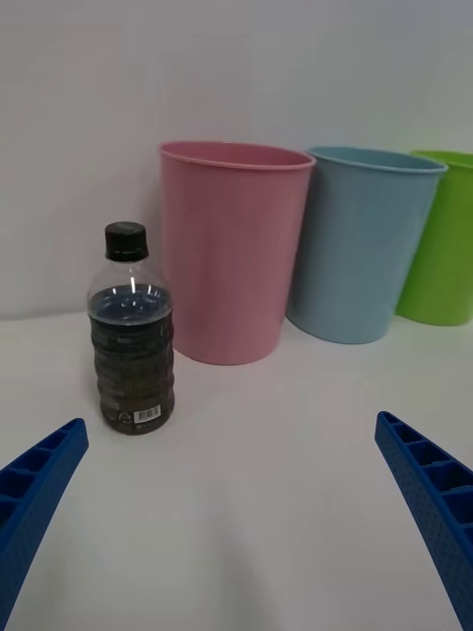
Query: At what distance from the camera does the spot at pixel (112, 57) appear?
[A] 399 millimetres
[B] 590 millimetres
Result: A
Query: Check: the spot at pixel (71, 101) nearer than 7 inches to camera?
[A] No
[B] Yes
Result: A
